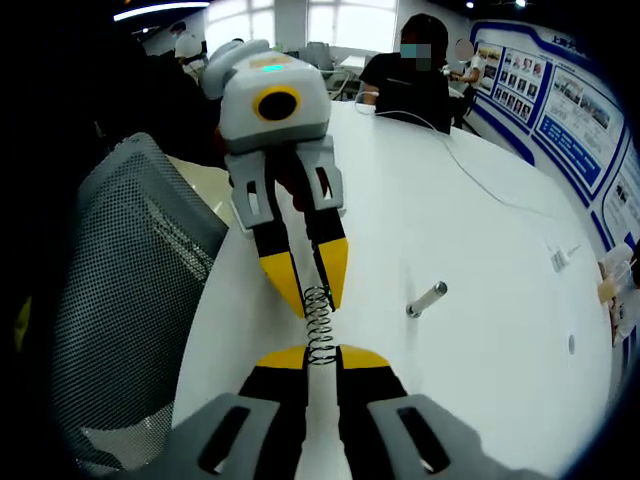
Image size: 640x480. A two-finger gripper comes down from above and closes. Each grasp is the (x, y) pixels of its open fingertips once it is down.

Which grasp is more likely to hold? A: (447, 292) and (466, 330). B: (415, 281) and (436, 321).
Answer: B

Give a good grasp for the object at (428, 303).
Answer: [[423, 318], [429, 286]]

